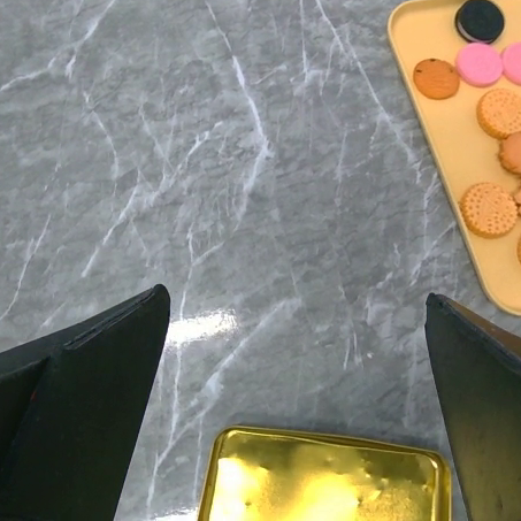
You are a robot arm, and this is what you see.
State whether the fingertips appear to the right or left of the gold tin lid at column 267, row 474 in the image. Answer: Right.
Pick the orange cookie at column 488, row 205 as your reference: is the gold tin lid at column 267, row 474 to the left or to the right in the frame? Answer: Left.
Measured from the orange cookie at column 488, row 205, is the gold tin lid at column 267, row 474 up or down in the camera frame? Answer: Down.
